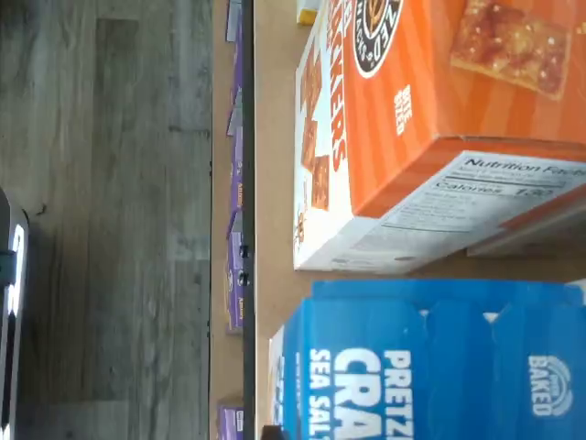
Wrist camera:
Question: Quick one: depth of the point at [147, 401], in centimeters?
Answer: About 97.9 cm from the camera.

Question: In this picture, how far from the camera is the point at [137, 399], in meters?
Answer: I'd estimate 0.976 m.

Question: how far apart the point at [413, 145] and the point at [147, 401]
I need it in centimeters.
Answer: Somewhere around 93.1 cm.

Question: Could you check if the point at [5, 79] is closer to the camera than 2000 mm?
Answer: yes

